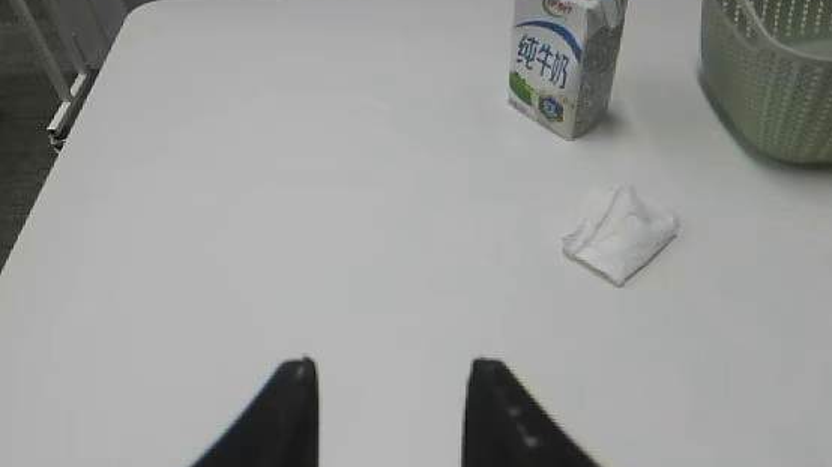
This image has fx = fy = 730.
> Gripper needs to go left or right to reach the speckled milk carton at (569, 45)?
Right.
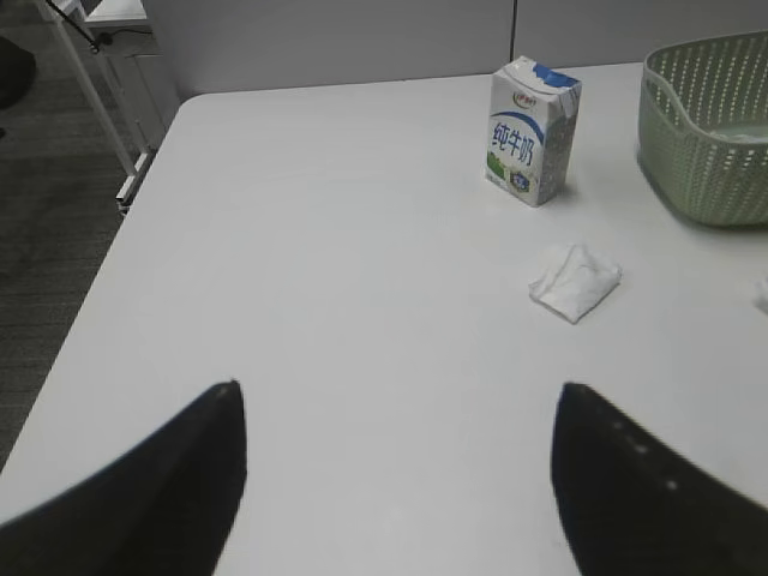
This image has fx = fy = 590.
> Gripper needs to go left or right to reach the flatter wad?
Right.
